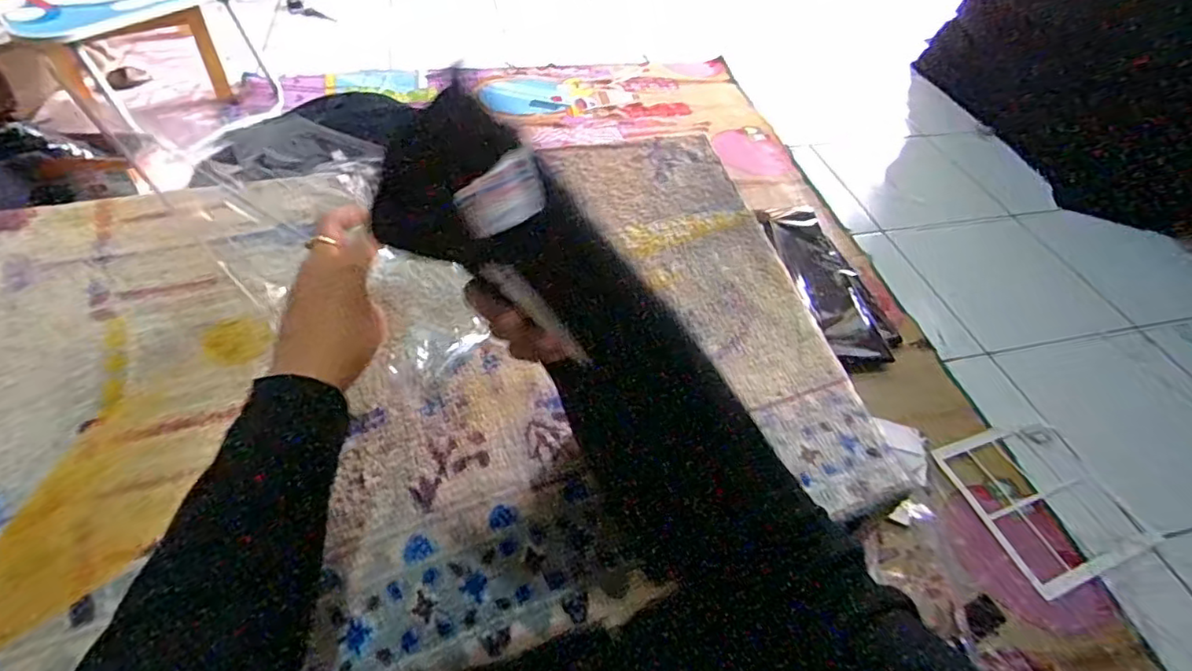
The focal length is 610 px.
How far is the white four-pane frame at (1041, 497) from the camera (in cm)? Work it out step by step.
Edges: (981, 431), (1103, 576)
Real span ~ 24.9 cm
Span in pixels = sqrt((1103 - 981)**2 + (576 - 431)**2) = 189 px
Depth = focal length * real span / span in pixels = 610 * 24.9 / 189 = 80.4 cm
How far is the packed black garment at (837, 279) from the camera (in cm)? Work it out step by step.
Edges: (779, 211), (880, 364)
Real span ~ 32.2 cm
Span in pixels = sqrt((880 - 779)**2 + (364 - 211)**2) = 183 px
Depth = focal length * real span / span in pixels = 610 * 32.2 / 183 = 107.3 cm
